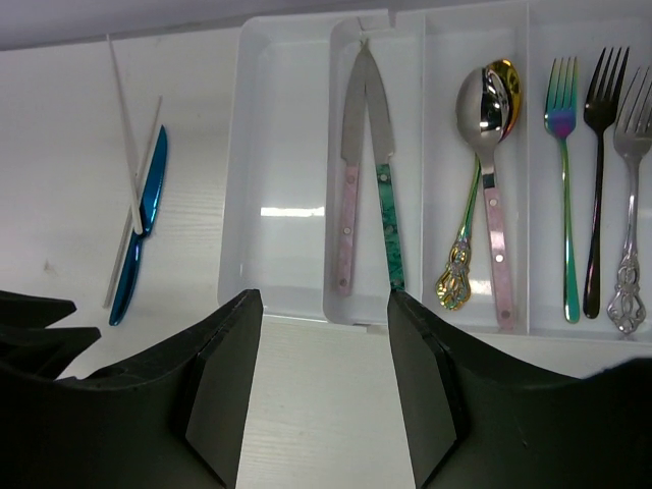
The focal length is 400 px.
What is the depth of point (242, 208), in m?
0.388
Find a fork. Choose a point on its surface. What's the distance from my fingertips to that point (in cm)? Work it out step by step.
Where the fingertips would meet: at (322, 299), depth ≈ 14.9 cm
Fork: at (633, 138), depth ≈ 31.6 cm
Forward = object depth - fingertip depth = 31.6 - 14.9 = 16.7 cm
Right of the fingertips ≈ 24.8 cm
Down from the fingertips ≈ -10.4 cm
Distance = √(forward² + right² + down²) = √(16.7² + 24.8² + (-10.4)²) = 31.7 cm
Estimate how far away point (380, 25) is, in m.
0.353
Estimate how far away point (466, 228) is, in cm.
34.1
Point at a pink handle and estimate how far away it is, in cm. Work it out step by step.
Position in the image: (347, 221)
Edge pixels: (342, 294), (350, 166)
Apparent size = √((350 - 342)² + (294 - 166)²) = 128 px
Real size ≈ 11.7 cm
Depth = focal length × real size / apparent size = 400 × 11.7 / 128 = 36.6 cm
